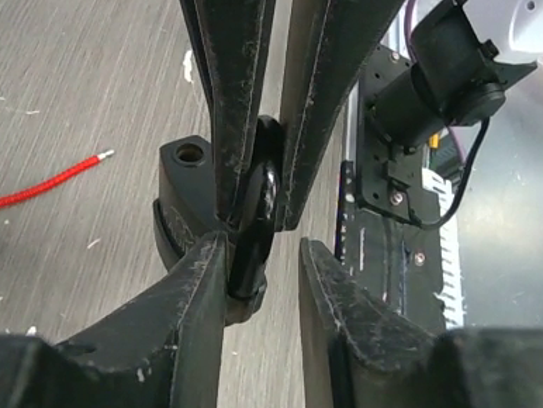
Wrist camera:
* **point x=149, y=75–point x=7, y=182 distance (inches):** 5
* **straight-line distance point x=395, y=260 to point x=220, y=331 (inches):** 14
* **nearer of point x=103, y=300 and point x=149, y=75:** point x=103, y=300
